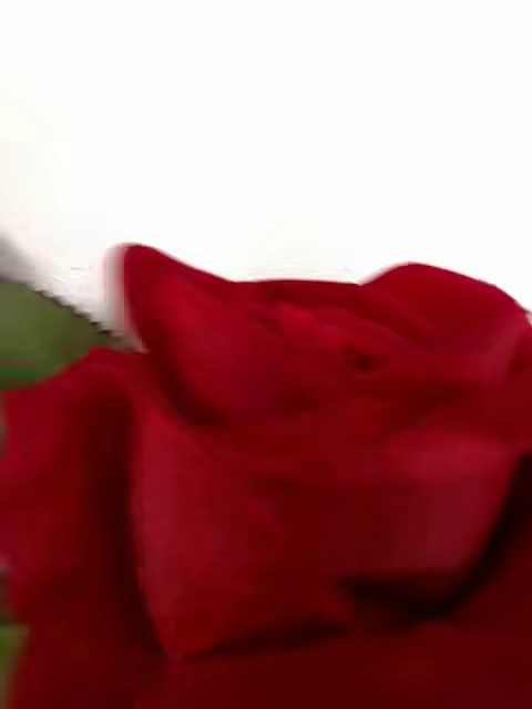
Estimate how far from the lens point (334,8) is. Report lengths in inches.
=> 3.2 inches
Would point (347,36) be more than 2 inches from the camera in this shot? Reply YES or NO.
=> YES
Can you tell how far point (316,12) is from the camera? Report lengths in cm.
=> 8.2 centimetres
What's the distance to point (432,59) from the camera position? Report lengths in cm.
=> 8.3 centimetres
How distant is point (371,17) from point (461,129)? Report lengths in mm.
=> 27 millimetres
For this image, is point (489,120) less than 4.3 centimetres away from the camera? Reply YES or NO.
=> NO
